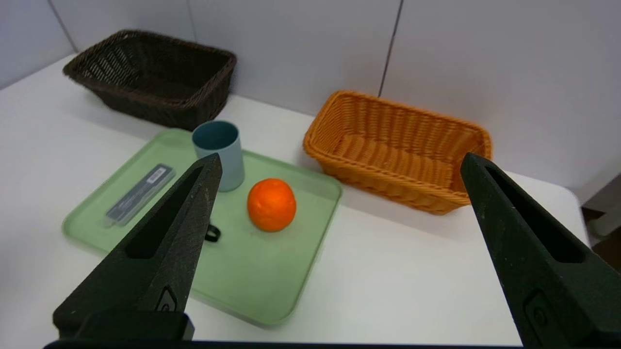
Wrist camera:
From the image, the width of the orange is estimated at 69 mm.
